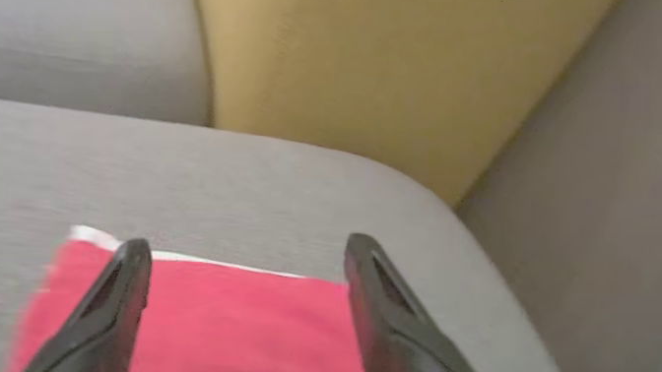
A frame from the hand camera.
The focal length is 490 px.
Q1. Which object lies further away from the lens, the point at (535, 84) or the point at (321, 26)?
1) the point at (321, 26)
2) the point at (535, 84)
A1. 2)

Q2. More than 1000 millimeters between the camera and the point at (545, 149)?
1) No
2) Yes
A2. 1)

Q3. What's the length of the vector from the point at (321, 26) to the point at (511, 162)?
1) 288 millimeters
2) 625 millimeters
A3. 1)

Q4. Between the point at (484, 33) and the point at (545, 149), how far is it?
1) 23 millimeters
2) 159 millimeters
3) 83 millimeters
4) 43 millimeters
A4. 2)

Q5. If I'm looking through this camera, how far away is the point at (616, 112)?
1) 499 millimeters
2) 309 millimeters
3) 1300 millimeters
4) 805 millimeters
A5. 1)

Q6. Is the point at (511, 162) nearer to the camera than the point at (484, 33), or the other way round?
1) the point at (511, 162)
2) the point at (484, 33)
A6. 2)

Q7. please estimate depth for the point at (431, 2)
1) 1806 millimeters
2) 426 millimeters
3) 877 millimeters
A7. 2)

